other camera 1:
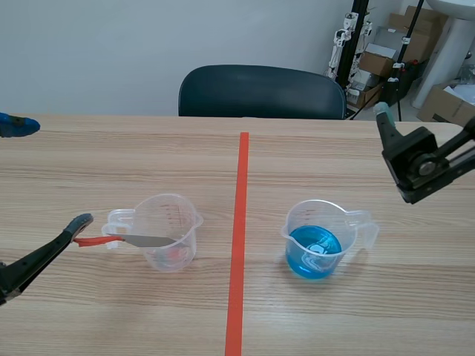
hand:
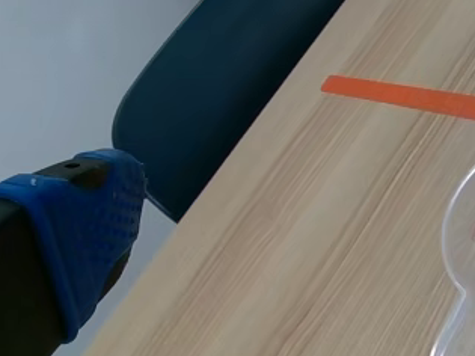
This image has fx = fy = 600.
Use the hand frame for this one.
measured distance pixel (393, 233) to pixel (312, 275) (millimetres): 66
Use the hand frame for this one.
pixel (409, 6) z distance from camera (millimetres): 534
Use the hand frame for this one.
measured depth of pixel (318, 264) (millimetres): 420
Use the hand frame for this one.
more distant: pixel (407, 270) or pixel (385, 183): pixel (385, 183)
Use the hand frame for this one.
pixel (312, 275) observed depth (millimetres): 418
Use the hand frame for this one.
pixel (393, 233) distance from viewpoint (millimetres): 389
